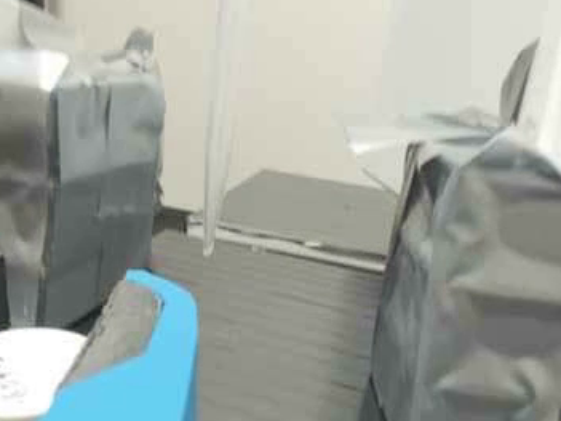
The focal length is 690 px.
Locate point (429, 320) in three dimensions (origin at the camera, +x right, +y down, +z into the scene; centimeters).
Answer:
(4.9, 3.7, 23.3)

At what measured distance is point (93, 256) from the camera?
0.329m

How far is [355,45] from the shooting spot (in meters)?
0.965

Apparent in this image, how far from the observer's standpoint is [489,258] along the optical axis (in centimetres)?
22.7

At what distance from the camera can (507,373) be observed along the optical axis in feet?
0.777

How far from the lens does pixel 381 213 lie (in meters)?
0.620

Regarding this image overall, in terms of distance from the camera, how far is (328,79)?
0.985 m

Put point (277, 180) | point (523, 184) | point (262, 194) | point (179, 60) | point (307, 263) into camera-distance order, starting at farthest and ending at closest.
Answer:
point (179, 60)
point (277, 180)
point (262, 194)
point (307, 263)
point (523, 184)

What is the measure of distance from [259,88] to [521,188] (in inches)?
32.42

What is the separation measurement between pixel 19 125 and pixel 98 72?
0.065 m

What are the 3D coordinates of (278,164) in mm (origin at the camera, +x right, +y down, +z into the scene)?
(-3, -69, 1031)

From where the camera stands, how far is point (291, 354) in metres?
0.327

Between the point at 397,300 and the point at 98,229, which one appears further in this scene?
the point at 98,229

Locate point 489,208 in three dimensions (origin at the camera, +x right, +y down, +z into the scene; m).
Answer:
(0.066, 0.000, 0.222)

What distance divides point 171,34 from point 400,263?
84.2cm

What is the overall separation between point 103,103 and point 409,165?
13.8 centimetres

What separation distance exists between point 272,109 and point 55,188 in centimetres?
74.9

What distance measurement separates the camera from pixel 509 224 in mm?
224

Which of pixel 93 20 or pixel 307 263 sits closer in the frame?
pixel 307 263

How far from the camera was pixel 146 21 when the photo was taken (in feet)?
3.449

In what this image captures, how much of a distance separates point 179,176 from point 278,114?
0.189 metres

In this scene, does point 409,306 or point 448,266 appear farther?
point 409,306

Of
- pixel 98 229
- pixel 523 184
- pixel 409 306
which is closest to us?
pixel 523 184
